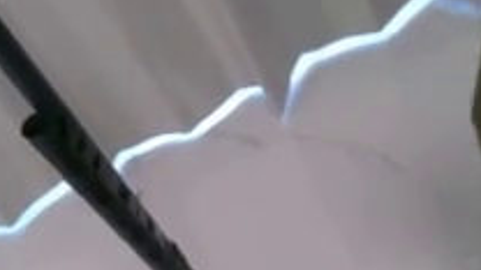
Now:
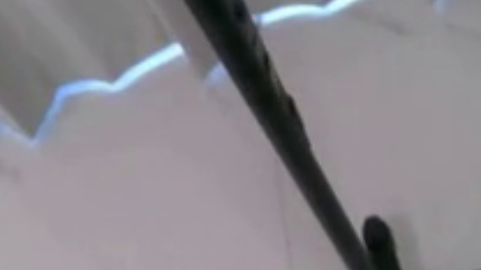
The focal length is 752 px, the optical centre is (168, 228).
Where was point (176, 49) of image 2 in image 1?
[64, 187]
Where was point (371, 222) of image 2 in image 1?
out of view
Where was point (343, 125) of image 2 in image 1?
[223, 233]
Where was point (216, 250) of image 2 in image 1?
out of view
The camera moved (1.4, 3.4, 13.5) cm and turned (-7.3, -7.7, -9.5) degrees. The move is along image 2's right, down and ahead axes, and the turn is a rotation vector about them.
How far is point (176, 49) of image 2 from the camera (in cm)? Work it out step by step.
In image 1: (64, 187)
Lens distortion: small
Without the rotation = (64, 187) rotated by (7.3, 7.7, 9.5) degrees = (181, 82)
Disparity in y = 82 - 49 = 33 px
Pixels from centre = 82 - 228 = -146 px
Depth = (focal length · move down - pixels from centre · move ahead) / disparity = (752 · 3.4 - (-146) · 13.5) / 33 = (2556.8 - (-1971)) / 33 = 4527.8 / 33 = 137.2 cm
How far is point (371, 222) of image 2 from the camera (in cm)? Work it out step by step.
In image 1: out of view, so can't triangulate
Depth ≈ 105.0 cm
